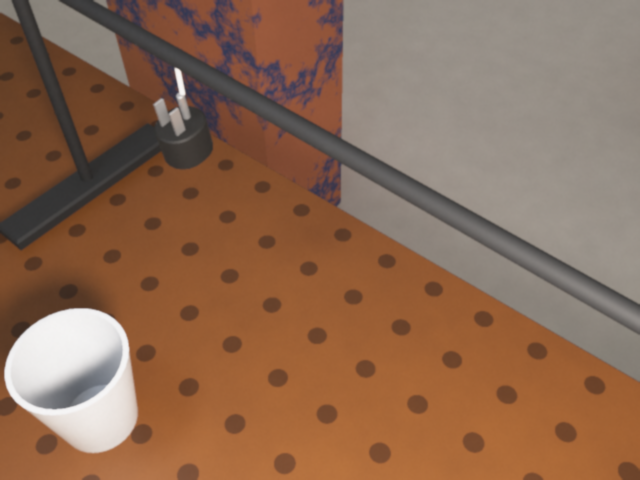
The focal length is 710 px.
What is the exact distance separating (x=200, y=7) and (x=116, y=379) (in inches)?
39.79

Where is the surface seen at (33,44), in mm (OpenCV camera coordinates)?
(-198, -135, 491)

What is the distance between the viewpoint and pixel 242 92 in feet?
1.167

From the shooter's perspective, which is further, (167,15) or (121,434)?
(167,15)

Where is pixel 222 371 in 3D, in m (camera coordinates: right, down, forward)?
(-0.068, 0.091, 0.494)

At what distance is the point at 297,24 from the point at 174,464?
101.8 cm

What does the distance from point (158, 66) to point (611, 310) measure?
1370mm

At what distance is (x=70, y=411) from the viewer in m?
0.393

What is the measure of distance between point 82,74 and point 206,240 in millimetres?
261

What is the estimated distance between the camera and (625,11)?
2.392 meters

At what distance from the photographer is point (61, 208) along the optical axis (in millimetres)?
577

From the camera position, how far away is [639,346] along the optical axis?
5.144 feet

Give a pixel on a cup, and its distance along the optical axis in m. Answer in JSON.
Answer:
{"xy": [73, 376], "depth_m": 0.468}

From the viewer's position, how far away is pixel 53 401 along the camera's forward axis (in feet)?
1.494

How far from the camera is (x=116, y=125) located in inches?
25.94

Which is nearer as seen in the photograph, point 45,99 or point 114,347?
point 114,347

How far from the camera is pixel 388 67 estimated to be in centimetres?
221.5

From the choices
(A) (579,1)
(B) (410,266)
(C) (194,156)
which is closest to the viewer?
(C) (194,156)
